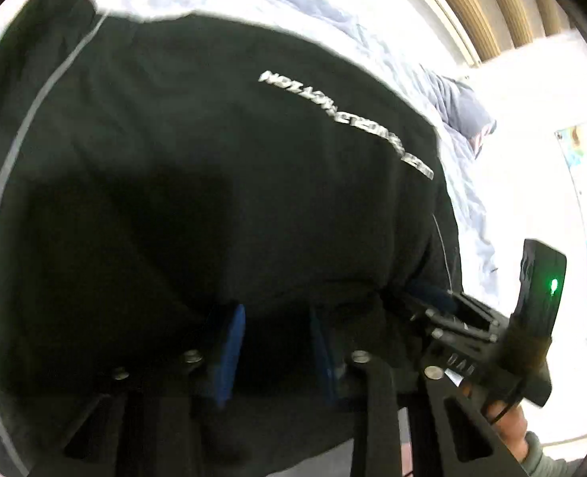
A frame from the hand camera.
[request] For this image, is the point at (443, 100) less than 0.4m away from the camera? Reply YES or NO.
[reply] NO
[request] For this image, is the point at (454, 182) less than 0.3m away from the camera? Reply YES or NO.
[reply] NO
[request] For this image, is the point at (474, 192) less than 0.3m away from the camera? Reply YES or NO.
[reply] NO
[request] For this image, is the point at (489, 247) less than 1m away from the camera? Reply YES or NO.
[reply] YES
